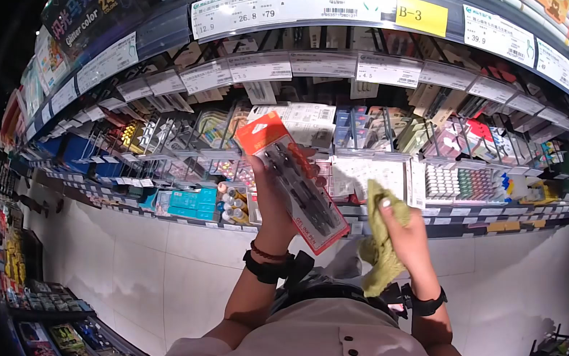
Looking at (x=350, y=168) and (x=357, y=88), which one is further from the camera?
(x=350, y=168)

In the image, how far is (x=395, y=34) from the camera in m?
0.350

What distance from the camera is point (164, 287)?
1.404 meters

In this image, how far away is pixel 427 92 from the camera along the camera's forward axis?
363mm

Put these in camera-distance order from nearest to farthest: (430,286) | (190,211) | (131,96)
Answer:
(430,286) < (131,96) < (190,211)

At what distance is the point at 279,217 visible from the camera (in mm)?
295

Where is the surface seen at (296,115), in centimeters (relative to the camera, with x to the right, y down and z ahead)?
(2.6, -14.5, 50.0)

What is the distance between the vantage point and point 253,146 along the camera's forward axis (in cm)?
31.0

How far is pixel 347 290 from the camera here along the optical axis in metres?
0.375

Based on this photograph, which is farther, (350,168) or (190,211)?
(190,211)

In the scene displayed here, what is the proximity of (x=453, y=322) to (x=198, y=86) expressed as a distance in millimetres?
1915

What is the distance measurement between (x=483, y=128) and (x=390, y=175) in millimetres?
352

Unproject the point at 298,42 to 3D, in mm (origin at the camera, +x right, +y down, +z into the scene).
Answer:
(24, -339, 482)

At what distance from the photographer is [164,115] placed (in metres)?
0.688

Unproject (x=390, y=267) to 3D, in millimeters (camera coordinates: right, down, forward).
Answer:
(142, 124, 262)

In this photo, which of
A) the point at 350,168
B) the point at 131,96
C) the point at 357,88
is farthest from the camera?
the point at 350,168

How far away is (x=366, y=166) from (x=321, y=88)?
303 millimetres

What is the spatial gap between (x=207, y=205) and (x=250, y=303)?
108.0cm

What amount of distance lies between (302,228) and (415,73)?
25.5 cm

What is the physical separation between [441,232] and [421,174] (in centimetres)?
71.7

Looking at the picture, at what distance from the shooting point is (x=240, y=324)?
1.033 feet

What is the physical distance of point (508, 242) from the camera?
1.001 metres

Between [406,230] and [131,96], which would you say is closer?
[406,230]
